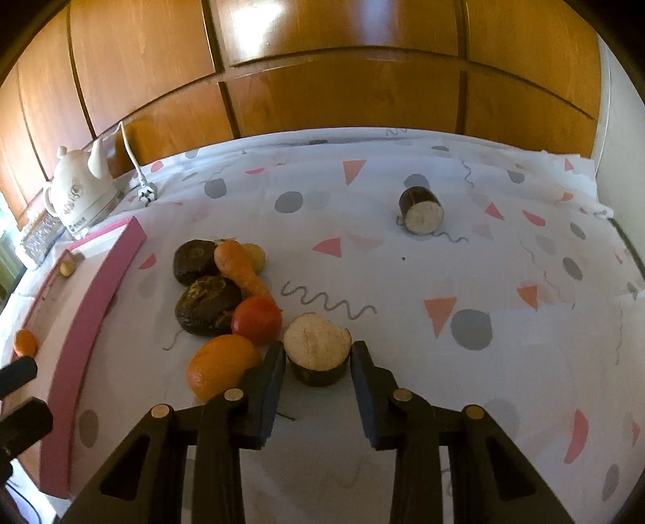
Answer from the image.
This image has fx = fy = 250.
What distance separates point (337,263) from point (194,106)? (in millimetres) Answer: 396
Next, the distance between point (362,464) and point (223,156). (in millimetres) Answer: 437
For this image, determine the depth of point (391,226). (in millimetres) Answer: 203
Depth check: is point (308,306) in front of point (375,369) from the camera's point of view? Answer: No.
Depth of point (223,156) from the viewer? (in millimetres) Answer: 359
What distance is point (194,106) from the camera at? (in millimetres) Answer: 314
